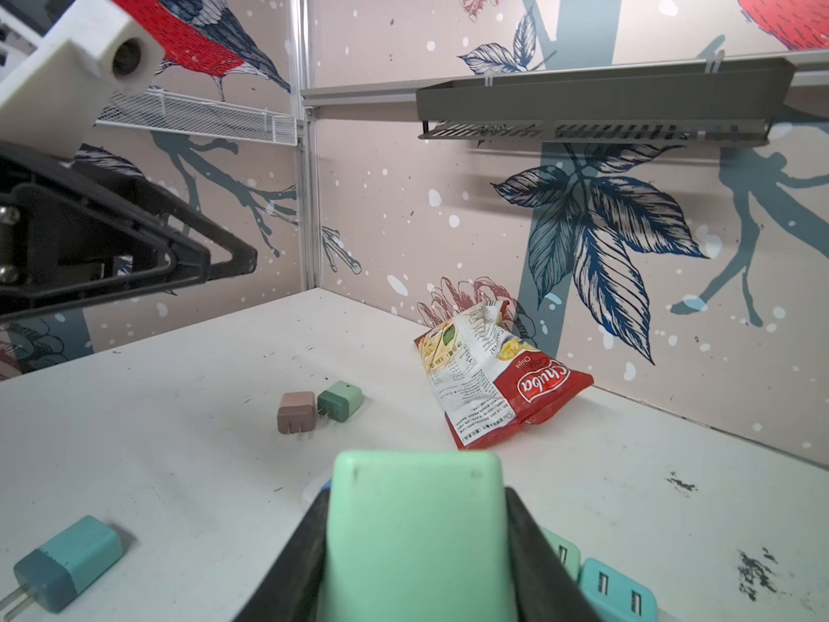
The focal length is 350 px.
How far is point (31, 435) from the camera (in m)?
0.390
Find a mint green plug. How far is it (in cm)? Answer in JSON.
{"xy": [414, 538], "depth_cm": 7.4}
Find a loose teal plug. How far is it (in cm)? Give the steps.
Pixel: (67, 560)
Edges: (36, 548), (75, 596)
Size in the image = sqrt((75 - 36)^2 + (596 - 548)^2) = 62 px
Real size ≈ 4.5 cm
Distance = focal length * real size / size in the image = 350 * 4.5 / 62 = 25.4 cm
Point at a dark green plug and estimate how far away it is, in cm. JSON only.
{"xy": [340, 400], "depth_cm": 43.9}
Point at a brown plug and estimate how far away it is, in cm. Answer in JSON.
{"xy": [296, 412], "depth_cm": 41.6}
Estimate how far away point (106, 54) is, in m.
0.159
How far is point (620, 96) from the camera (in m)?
0.363
